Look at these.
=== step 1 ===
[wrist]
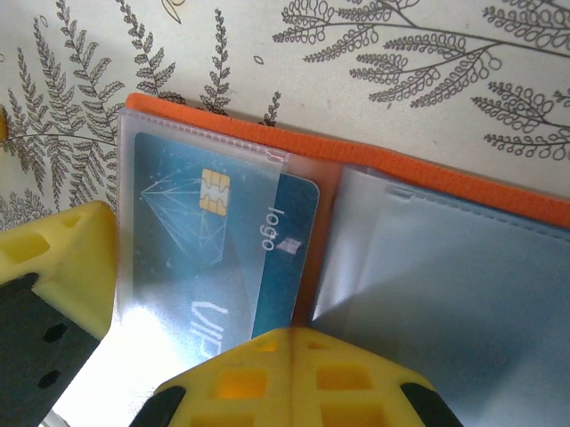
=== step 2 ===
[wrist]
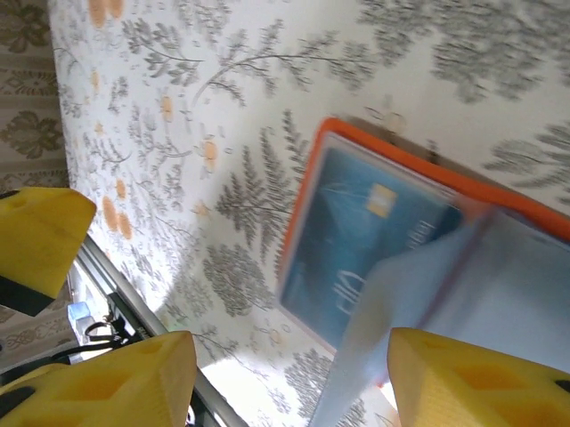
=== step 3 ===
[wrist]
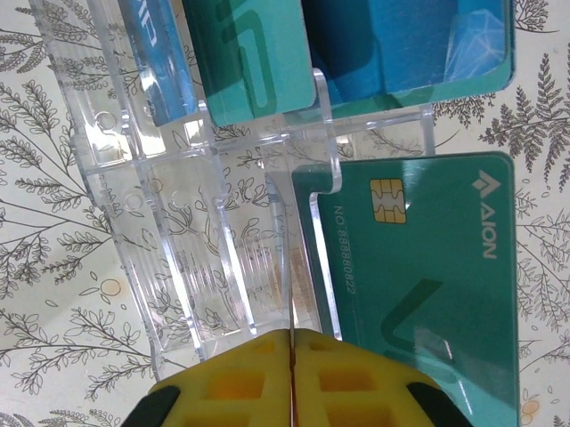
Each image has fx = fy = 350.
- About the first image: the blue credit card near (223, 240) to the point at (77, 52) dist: 9.4 cm
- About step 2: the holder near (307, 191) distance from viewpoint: 14.5 cm
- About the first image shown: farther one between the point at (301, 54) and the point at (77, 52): the point at (77, 52)
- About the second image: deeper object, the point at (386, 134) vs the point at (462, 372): the point at (386, 134)
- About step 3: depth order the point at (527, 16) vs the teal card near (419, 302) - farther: the point at (527, 16)
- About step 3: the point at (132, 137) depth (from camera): 15.3 cm
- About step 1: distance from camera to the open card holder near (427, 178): 7.2 cm
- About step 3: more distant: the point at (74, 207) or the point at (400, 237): the point at (74, 207)
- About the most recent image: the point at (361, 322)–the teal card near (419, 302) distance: 2.3 cm
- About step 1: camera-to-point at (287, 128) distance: 9.1 cm
